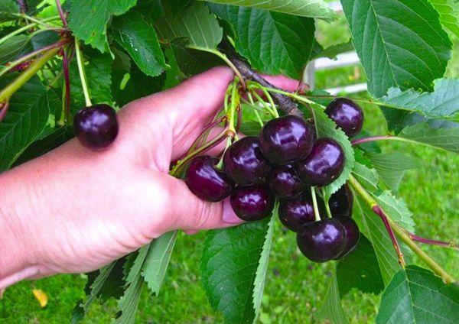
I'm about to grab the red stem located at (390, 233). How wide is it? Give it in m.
0.002 m
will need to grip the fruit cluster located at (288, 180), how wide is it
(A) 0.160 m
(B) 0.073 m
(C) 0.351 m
(B)
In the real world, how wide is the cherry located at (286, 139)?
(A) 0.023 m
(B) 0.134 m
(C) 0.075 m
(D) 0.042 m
(A)
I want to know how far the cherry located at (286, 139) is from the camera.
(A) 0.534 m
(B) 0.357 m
(B)
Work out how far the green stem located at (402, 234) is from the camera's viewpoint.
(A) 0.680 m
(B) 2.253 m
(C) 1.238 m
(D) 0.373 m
(D)
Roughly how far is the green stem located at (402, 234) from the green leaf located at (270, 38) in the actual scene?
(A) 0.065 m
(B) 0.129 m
(B)
